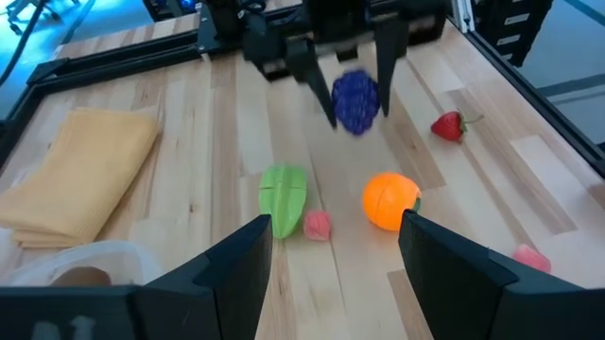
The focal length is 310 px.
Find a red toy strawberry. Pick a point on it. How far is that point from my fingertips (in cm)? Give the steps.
Where the fingertips would meet: at (334, 227), depth ≈ 11.0 cm
Red toy strawberry: at (448, 127), depth ≈ 33.9 cm
Forward = object depth - fingertip depth = 33.9 - 11.0 = 22.9 cm
Right of the fingertips ≈ 14.9 cm
Down from the fingertips ≈ -7.0 cm
Straight-line distance = sqrt(forward^2 + right^2 + down^2) = sqrt(22.9^2 + 14.9^2 + (-7.0)^2) = 28.2 cm
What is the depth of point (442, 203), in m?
0.308
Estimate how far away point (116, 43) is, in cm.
62.5
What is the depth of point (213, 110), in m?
0.453
